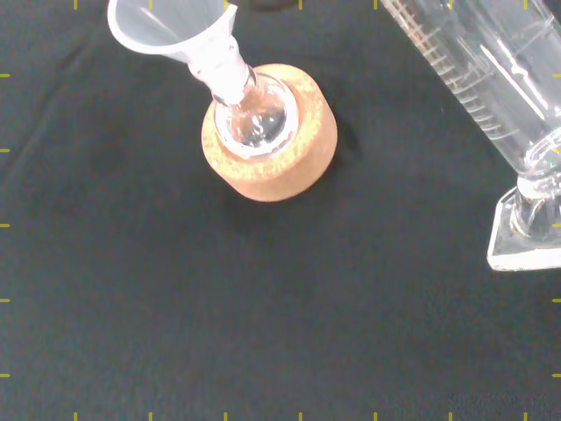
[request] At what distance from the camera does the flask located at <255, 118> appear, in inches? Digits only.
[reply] 12.0
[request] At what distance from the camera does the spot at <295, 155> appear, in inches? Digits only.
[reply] 12.1
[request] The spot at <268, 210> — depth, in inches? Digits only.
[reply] 13.0
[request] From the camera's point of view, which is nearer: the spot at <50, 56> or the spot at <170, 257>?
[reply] spot at <170, 257>
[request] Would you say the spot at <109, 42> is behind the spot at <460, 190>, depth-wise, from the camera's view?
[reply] yes
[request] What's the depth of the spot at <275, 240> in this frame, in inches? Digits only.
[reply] 12.7
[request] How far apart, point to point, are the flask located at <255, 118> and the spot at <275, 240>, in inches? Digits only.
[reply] 2.9
